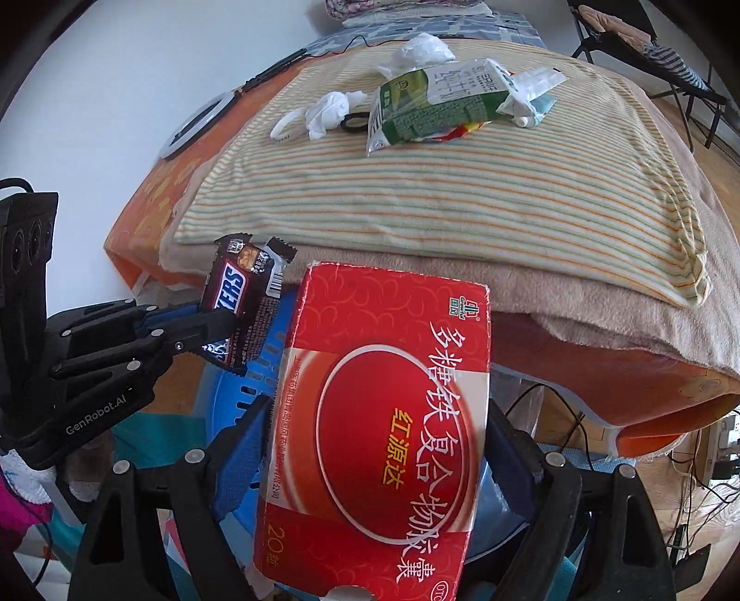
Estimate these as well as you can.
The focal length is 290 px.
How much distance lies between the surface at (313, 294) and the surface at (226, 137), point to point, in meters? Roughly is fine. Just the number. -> 0.48
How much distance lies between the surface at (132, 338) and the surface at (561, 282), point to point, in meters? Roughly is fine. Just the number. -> 0.25
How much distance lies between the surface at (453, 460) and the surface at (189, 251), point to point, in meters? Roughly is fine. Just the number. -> 0.30
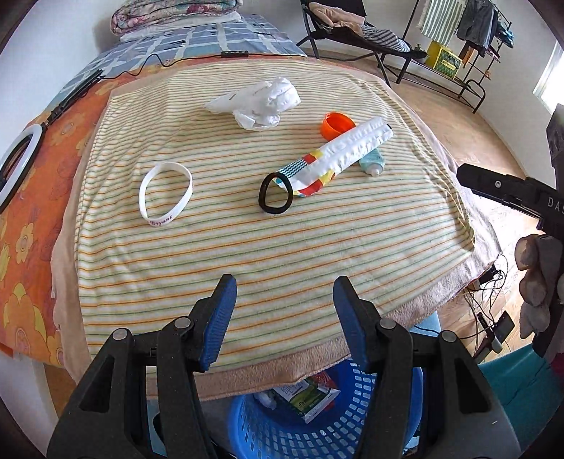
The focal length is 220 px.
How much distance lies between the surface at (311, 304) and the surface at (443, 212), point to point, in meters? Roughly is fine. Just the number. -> 0.24
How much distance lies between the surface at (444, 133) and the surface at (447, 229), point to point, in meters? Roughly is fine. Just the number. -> 1.33
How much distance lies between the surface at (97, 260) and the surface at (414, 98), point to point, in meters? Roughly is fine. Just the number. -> 1.89
